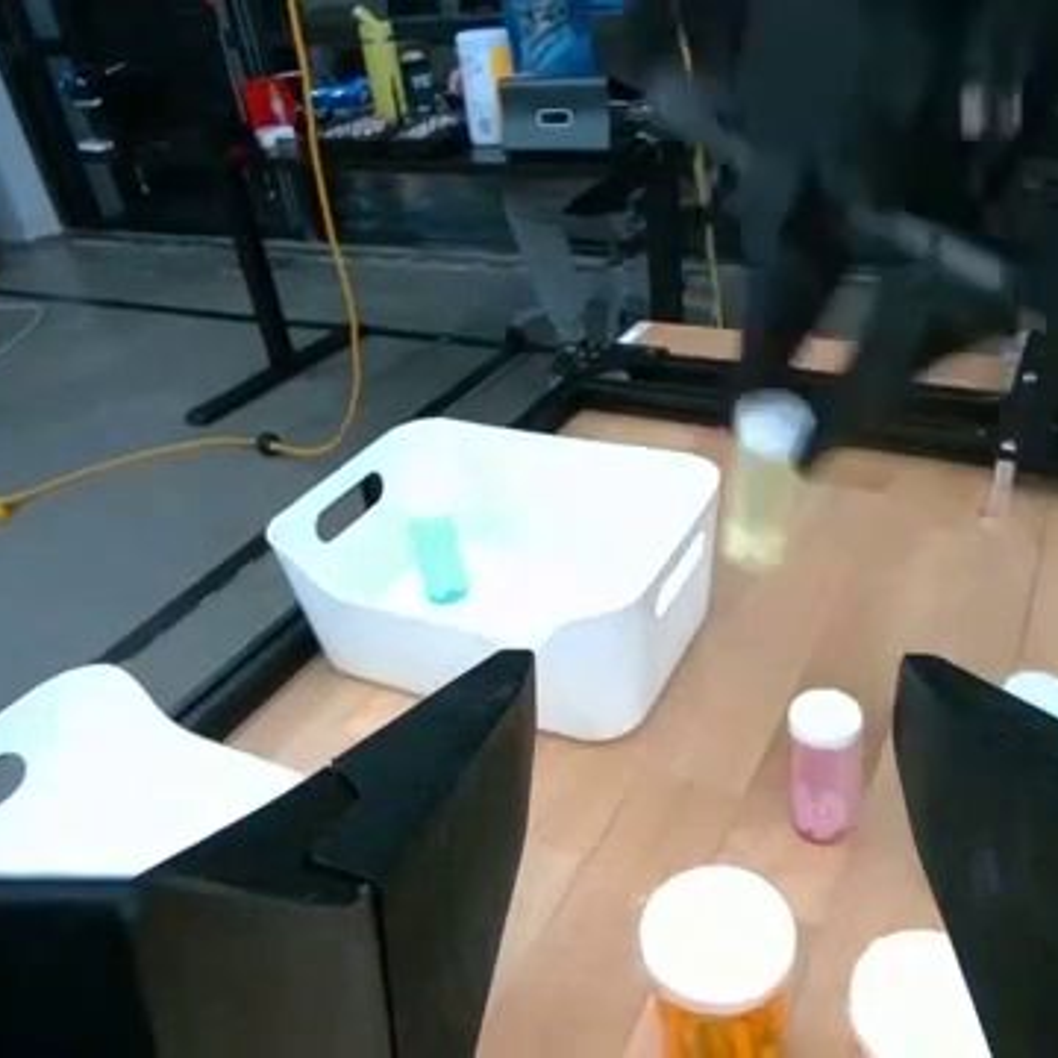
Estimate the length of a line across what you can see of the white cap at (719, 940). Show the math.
Physical size ≈ 4.6 cm
Edge pixels: (639, 940), (794, 940)
Size in pixels = 794 − 639 = 155 px
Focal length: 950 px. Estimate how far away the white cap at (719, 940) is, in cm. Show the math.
Depth = focal length × physical size ÷ size in pixels = 950 × 4.6 ÷ 155 = 28.2 cm
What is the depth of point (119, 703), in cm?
37.7
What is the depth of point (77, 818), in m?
0.37
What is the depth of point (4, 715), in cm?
36.6
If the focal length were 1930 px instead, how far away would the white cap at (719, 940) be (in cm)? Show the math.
Depth = focal length × physical size ÷ size in pixels = 1930 × 4.6 ÷ 155 = 57.3 cm
